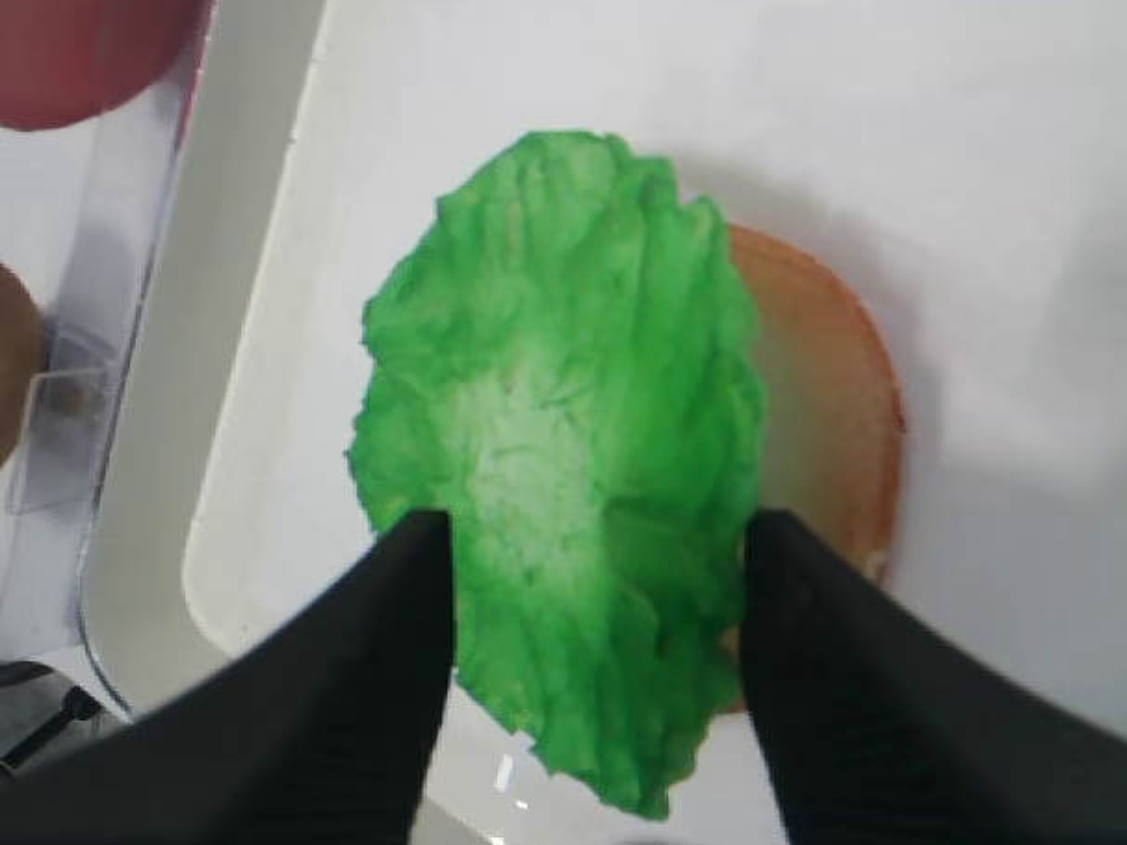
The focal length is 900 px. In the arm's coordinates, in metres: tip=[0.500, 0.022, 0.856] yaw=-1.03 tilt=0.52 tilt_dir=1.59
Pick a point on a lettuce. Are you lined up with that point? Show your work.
Lettuce: pixel (567, 392)
Going straight down, the gripper lands at: (596, 569)
Gap right in the image: about -0.002 m
Gap up in the image: about 0.024 m
Image right, in the arm's axes = (cos(yaw), sin(yaw)) = (cos(-1.03), sin(-1.03)) = (0.515, -0.857)
Image up, in the arm's axes = (-sin(yaw), cos(yaw)) = (0.857, 0.515)
Move = gap right * image right + gap up * image up = -0.002 * (0.515, -0.857) + 0.024 * (0.857, 0.515) = (0.020, 0.014) m
Goal = tip + move = (0.500, 0.022) + (0.020, 0.014) = (0.520, 0.036) m
Distance to move = sqrt(0.020^2 + 0.014^2) = 0.024 m
Lined up (within 0.02 m)? 0.024 >= 0.02, so no
